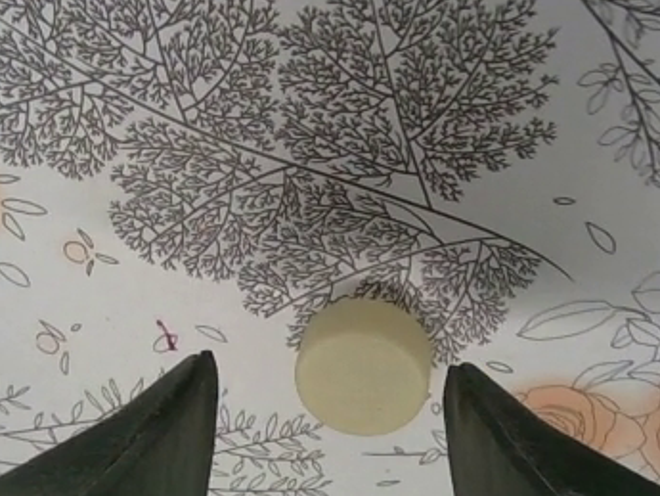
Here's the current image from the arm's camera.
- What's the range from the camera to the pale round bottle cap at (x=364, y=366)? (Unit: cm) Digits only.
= 15.9
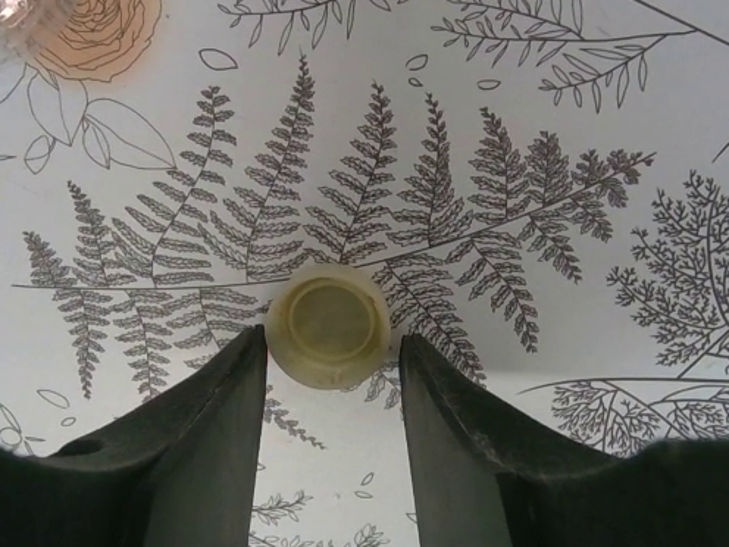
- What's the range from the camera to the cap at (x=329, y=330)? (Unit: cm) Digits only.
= 14.6
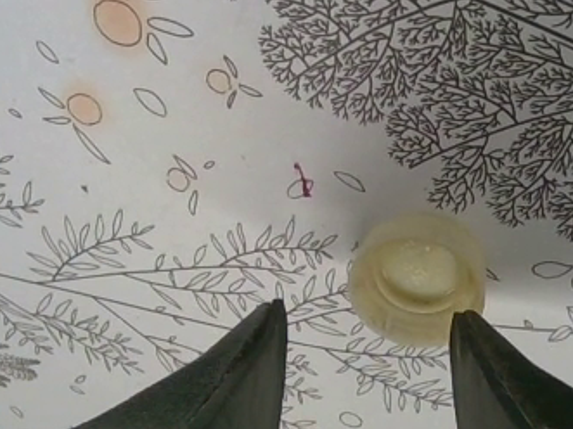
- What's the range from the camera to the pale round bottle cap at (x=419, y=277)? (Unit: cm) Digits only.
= 15.2
